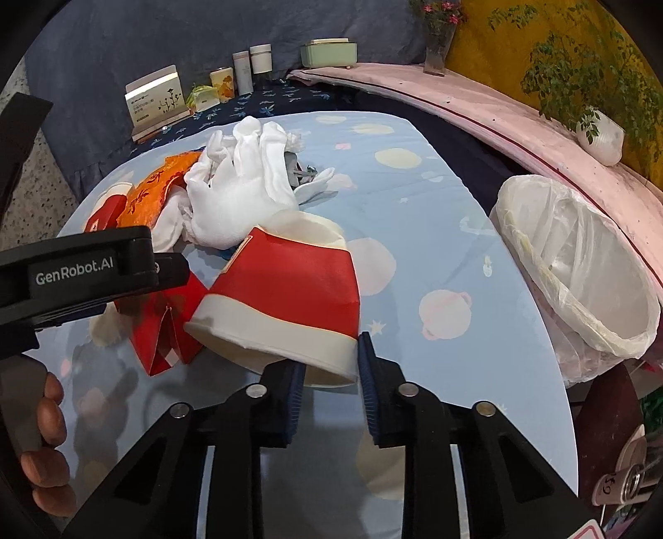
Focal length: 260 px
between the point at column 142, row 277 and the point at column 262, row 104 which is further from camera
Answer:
the point at column 262, row 104
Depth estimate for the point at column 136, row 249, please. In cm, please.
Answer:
Its depth is about 6.8 cm.
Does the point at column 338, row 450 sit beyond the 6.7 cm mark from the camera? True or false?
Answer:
true
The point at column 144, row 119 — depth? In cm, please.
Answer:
Close to 59.5 cm.
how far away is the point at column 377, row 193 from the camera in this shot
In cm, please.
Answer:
22.5 cm from the camera.
